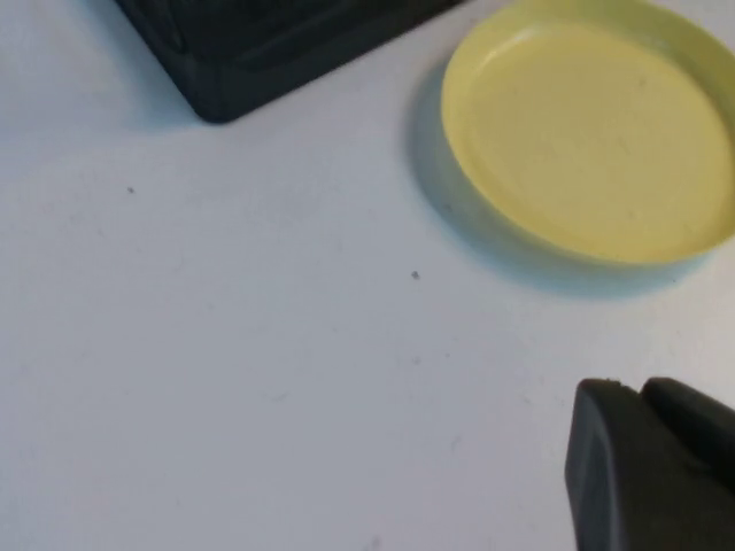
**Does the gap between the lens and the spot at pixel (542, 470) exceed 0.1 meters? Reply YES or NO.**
YES

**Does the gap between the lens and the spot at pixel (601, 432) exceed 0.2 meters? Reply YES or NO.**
NO

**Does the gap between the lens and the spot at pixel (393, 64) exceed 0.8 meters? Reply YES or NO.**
NO

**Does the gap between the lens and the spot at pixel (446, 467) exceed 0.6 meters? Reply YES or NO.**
NO

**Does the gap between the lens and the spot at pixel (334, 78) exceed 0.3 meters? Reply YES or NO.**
YES

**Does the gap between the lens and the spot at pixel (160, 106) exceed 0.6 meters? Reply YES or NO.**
NO

